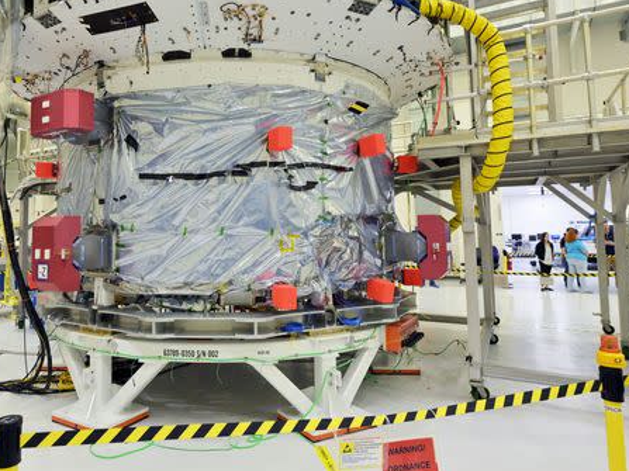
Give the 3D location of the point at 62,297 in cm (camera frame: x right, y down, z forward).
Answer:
(-239, 59, 470)

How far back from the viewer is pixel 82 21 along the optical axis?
4.01 meters

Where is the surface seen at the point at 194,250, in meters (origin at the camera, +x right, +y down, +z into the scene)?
(-1.03, 0.13, 4.33)

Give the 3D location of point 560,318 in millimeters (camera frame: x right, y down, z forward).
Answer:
(3902, 1296, 9409)

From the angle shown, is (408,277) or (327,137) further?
(408,277)

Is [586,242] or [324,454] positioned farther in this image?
[586,242]

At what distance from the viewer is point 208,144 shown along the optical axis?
4383 millimetres

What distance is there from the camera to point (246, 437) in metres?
3.88

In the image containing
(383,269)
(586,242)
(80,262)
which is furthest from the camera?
(586,242)

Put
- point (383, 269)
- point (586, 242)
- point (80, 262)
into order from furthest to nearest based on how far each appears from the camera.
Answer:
point (586, 242)
point (383, 269)
point (80, 262)

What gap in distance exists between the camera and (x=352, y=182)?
4986 mm

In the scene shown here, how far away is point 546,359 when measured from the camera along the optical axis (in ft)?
21.7

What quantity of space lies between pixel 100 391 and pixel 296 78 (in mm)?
3141

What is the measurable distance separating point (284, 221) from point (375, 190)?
1.22m

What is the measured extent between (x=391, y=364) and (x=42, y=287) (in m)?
3.84

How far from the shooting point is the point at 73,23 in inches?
158

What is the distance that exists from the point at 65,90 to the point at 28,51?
919mm

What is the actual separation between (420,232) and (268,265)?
1.84 meters

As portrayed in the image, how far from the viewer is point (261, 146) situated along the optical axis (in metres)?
4.45

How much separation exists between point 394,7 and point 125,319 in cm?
340

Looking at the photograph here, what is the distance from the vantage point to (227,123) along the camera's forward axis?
14.5 feet

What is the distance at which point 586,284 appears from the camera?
1466 cm

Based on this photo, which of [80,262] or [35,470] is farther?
[80,262]
